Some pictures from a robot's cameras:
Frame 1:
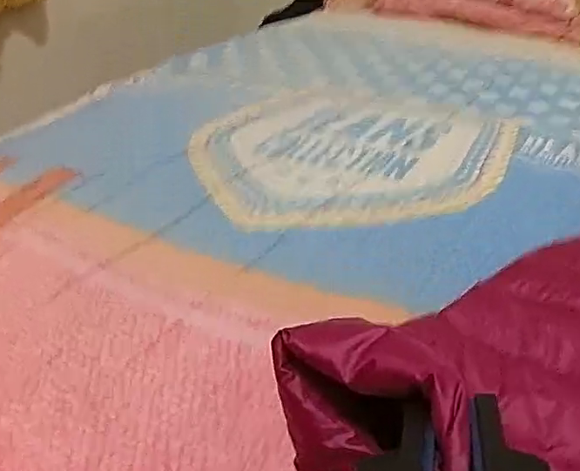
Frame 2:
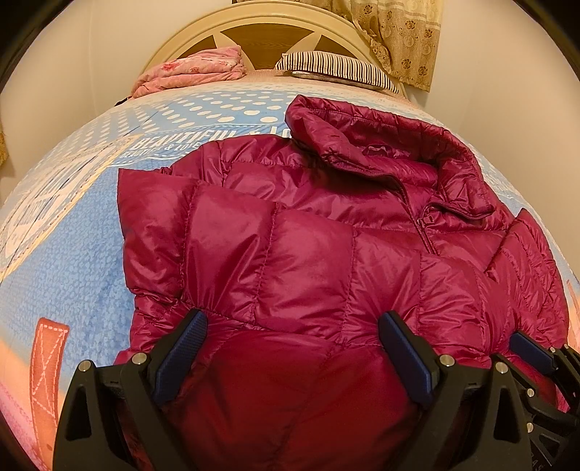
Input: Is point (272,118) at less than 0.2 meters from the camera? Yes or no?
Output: No.
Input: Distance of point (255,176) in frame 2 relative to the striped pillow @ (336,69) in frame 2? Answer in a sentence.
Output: A string stretched from the striped pillow @ (336,69) in frame 2 to point (255,176) in frame 2 would measure 1.113 meters.
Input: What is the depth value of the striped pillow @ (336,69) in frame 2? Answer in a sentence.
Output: In camera coordinates, the striped pillow @ (336,69) in frame 2 has a depth of 0.827 meters.
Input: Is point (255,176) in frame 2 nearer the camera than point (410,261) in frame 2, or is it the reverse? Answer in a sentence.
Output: In the depth comparison of point (255,176) in frame 2 and point (410,261) in frame 2, the closer one is point (410,261) in frame 2.
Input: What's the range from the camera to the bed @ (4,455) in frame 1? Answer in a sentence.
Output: The camera sees the bed @ (4,455) in frame 1 at a depth of 0.230 meters.
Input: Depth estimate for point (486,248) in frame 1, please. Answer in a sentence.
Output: The estimated depth of point (486,248) in frame 1 from the camera is 0.370 meters.
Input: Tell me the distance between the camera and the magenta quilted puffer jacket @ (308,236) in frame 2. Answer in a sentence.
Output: Relative to the camera, the magenta quilted puffer jacket @ (308,236) in frame 2 sits at a depth of 0.115 meters.
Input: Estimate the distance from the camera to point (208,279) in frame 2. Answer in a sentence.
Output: Along the camera's viewing axis, point (208,279) in frame 2 is 0.103 meters out.
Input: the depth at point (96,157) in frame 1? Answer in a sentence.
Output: Along the camera's viewing axis, point (96,157) in frame 1 is 0.540 meters out.
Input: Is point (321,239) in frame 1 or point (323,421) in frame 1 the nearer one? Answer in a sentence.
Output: Comparing point (321,239) in frame 1 and point (323,421) in frame 1, the smaller distance from the camera belongs to point (323,421) in frame 1.
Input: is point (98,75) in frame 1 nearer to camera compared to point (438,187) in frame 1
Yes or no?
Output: No.
